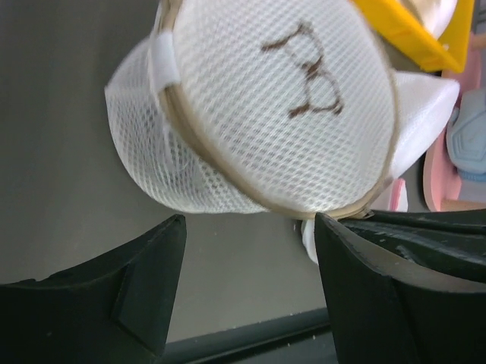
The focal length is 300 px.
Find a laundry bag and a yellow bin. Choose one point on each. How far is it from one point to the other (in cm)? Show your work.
Laundry bag: pixel (250, 106), depth ≈ 14.2 cm
Yellow bin: pixel (446, 53), depth ≈ 48.0 cm
Gap across the image ≈ 36.8 cm
Depth gap = 48.0 − 14.2 = 33.8 cm
Total distance = √(gap across the image² + depth gap²) = √(36.8² + 33.8²) = 50.0 cm
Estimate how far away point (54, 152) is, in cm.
21.5
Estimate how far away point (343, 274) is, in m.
0.100
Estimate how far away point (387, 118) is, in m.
0.199
